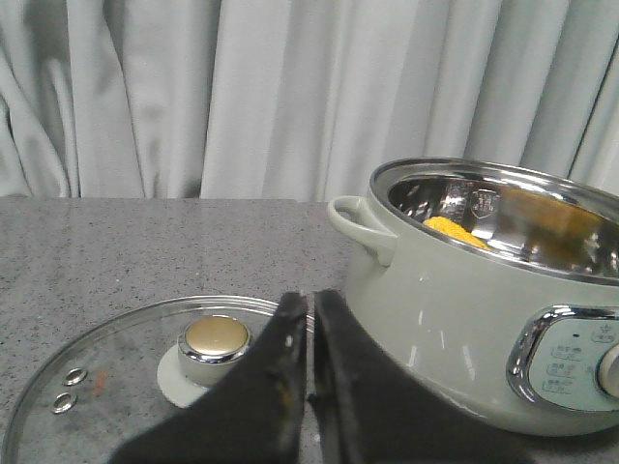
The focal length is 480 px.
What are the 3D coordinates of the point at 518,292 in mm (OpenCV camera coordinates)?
(128, 49, 295)

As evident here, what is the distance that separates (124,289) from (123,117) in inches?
9.93

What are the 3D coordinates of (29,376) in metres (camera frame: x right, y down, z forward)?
(-0.196, 0.115, 0.337)

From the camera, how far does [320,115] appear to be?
0.681 metres

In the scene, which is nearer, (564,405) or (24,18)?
(564,405)

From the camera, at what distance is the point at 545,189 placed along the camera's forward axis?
47.7cm

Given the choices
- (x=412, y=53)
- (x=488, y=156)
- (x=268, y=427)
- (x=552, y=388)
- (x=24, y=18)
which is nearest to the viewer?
(x=268, y=427)

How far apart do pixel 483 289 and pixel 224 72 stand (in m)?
0.431

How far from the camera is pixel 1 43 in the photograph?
1.826ft

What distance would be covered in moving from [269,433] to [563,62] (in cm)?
85.9

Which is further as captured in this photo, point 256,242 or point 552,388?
point 256,242

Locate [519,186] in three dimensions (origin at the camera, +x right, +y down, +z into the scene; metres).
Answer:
(0.212, -0.027, 0.485)

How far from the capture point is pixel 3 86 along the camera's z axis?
0.558m

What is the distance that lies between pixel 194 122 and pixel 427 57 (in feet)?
1.070

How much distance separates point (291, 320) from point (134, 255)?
44.7 centimetres

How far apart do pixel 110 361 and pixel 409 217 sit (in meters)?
0.246

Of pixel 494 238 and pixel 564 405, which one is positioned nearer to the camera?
pixel 564 405

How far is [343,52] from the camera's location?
0.654 m

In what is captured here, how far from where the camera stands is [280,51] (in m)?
0.604

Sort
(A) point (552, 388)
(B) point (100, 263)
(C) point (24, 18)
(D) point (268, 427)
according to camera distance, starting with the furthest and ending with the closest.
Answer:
1. (C) point (24, 18)
2. (B) point (100, 263)
3. (A) point (552, 388)
4. (D) point (268, 427)

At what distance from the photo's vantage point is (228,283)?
48.0cm

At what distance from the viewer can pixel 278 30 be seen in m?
0.592

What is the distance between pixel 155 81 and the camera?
613 millimetres
